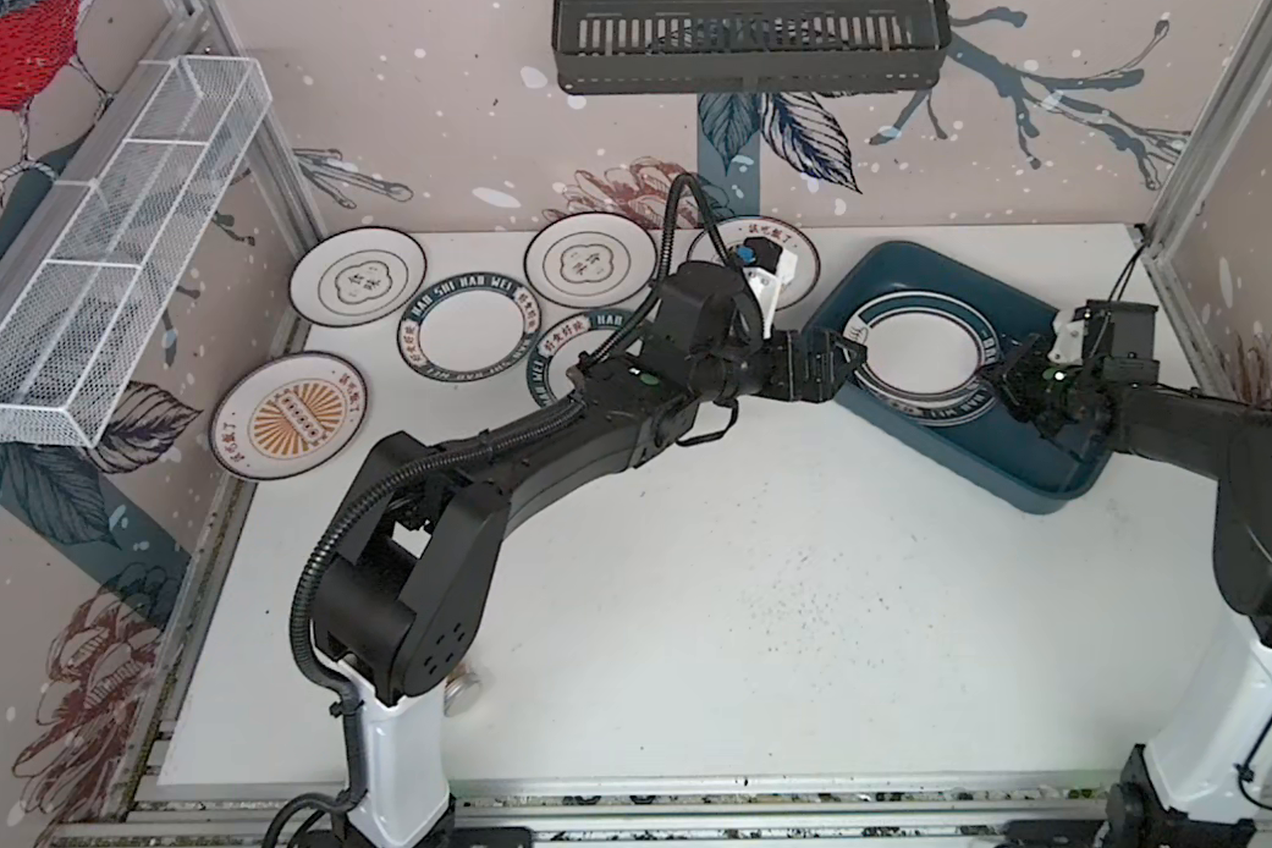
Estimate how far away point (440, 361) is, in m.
1.098
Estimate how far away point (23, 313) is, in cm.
69.1
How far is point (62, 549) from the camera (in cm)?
79.3
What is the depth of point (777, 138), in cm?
116.0
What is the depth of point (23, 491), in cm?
75.3
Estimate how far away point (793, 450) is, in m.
1.010
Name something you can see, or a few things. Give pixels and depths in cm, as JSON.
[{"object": "black hanging wire basket", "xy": [616, 28], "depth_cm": 95.3}]
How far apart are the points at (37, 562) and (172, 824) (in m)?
0.266
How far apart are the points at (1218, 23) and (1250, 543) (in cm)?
73.8
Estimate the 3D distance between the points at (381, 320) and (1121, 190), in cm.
100.1
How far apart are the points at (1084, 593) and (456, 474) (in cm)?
68.5
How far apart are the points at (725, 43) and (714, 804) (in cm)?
81.2
